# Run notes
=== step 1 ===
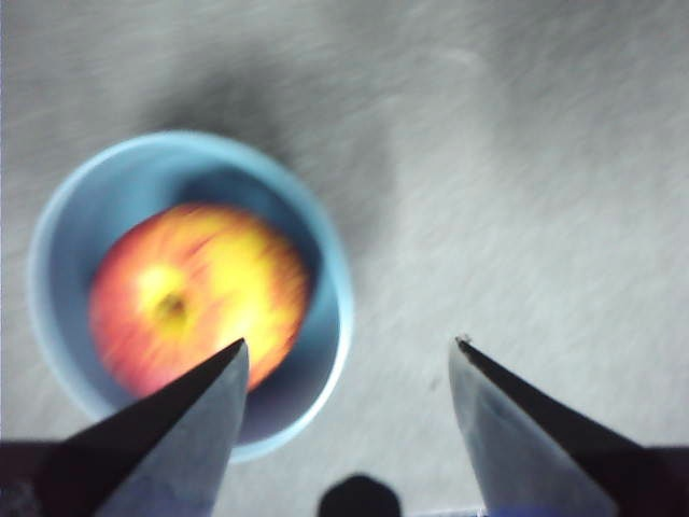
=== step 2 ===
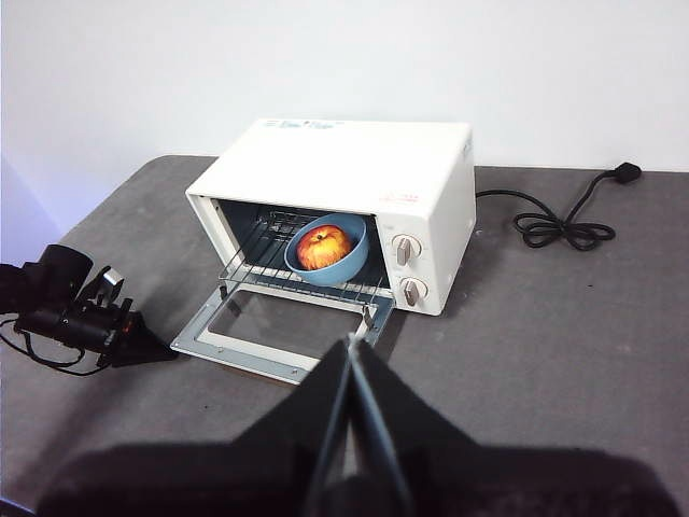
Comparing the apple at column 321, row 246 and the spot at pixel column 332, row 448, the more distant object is the apple at column 321, row 246.
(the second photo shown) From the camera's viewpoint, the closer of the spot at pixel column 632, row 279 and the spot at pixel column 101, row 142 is the spot at pixel column 632, row 279.
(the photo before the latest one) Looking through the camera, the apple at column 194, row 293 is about 169 millimeters away.
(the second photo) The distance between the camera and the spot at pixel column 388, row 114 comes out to 929 millimeters.
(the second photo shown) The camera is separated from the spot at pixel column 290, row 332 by 725 millimeters.
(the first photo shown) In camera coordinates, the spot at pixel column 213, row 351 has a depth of 171 millimeters.
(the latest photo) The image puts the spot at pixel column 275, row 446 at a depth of 58 millimeters.
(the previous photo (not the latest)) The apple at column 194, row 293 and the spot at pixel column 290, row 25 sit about 118 millimeters from each other.
